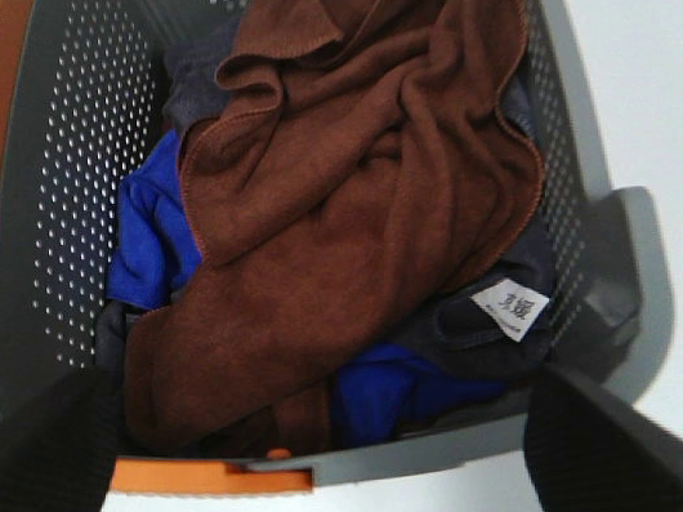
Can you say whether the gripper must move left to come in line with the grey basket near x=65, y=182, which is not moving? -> yes
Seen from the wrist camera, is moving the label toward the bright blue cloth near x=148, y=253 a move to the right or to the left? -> left
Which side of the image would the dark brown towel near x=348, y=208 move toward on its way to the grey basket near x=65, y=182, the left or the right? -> left
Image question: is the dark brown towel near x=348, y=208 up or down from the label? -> up
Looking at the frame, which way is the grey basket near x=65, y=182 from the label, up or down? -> up
